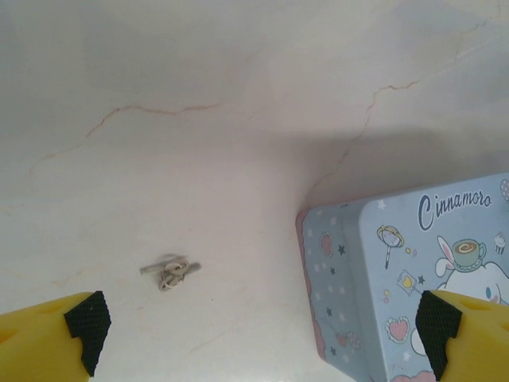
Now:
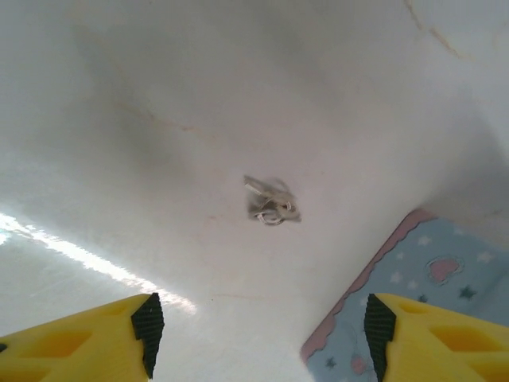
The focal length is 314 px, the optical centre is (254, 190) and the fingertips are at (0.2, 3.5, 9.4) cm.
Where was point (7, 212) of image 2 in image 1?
out of view
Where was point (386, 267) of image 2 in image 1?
[310, 264]
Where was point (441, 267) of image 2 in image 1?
[325, 243]
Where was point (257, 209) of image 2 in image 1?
[161, 282]
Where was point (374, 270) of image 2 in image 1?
[307, 271]
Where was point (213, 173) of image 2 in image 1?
[118, 282]
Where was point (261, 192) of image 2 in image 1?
[158, 270]
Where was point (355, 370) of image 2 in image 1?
[342, 344]
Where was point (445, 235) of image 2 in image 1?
[315, 221]
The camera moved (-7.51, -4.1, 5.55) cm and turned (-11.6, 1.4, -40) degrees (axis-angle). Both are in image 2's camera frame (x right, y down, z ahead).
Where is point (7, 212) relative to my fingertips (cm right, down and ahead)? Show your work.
Match in image 1: out of view, so can't triangulate
Depth by eye ≈ 11.4 cm
Right of the camera = (x - centre x) * depth / focal length = (7 - 254) * 11.4 / 314 = -9.0 cm
Down from the camera = (y - centre y) * depth / focal length = (212 - 190) * 11.4 / 314 = 0.8 cm
Offset = (right, down, depth) - fingertips = (-9.0, 0.8, 11.4) - (0.2, 3.5, 9.4) = (-9.2, -2.7, 2.0) cm
Would the fingertips close on that exact spot? no
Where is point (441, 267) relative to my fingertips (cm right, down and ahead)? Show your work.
Match in image 1: (325, 243)
Lens distortion: small
Corrected for the turn = (325, 243) rotated by (11.6, -1.4, 40) degrees = (288, 213)
Shift in x = 288 - 441 = -153 px
Pixels from centre = 288 - 254 = 34 px
Depth = (focal length * move right - pixels from centre * move ahead) / shift = (314 * (-7.51) - 34 * 5.55) / (-153) = (-2358.14 - 188.7) / (-153) = -2546.84 / (-153) = 16.6 cm
Right of the camera ≈ 10.0 cm
Down from the camera ≈ 4.2 cm
Offset = (right, down, depth) - fingertips = (10.0, 4.2, 16.6) - (0.2, 3.5, 9.4) = (9.8, 0.7, 7.2) cm
Would the fingertips close on that exact spot? no
